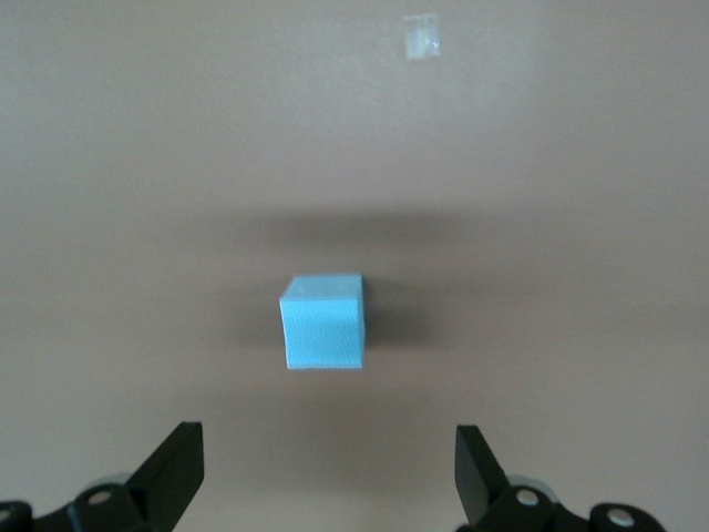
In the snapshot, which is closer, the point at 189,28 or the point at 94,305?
the point at 189,28

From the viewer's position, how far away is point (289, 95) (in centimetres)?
32.5

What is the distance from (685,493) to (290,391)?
1.308ft

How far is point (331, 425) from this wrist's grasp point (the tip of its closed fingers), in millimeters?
264

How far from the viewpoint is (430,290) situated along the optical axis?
0.368 metres

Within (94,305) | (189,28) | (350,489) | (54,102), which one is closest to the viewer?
(189,28)

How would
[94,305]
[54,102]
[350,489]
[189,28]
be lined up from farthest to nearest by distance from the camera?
[350,489]
[94,305]
[54,102]
[189,28]

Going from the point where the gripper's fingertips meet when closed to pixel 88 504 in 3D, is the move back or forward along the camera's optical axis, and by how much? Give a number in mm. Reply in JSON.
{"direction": "back", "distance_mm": 64}

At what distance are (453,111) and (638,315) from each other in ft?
0.773

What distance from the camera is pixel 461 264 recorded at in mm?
359

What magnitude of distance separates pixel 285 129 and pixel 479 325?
9.07 inches

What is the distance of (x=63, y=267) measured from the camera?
1.234 feet

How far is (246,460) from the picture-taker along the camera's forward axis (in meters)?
0.430

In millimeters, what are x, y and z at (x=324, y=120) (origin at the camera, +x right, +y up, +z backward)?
(-26, 116, -329)

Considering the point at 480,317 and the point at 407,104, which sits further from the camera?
the point at 480,317

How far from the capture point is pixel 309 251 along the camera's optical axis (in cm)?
36.2

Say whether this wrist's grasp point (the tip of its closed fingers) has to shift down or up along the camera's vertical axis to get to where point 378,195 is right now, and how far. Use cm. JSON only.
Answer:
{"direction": "up", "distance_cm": 12.3}

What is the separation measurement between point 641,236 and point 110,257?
1.468 feet

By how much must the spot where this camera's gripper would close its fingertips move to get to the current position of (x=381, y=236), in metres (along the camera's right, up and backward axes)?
(0.030, 0.090, -0.191)

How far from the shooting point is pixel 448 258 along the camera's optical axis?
1.177 feet

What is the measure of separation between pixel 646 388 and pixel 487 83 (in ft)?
1.000

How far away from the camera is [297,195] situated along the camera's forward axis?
34.8 cm

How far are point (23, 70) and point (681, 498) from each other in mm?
695

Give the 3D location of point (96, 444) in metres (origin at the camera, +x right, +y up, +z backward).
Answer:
(-0.266, -0.177, -0.433)

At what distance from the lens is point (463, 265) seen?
14.16 inches

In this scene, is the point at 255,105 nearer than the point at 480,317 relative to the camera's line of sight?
Yes

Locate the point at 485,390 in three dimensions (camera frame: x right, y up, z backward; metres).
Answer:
(0.118, -0.110, -0.394)
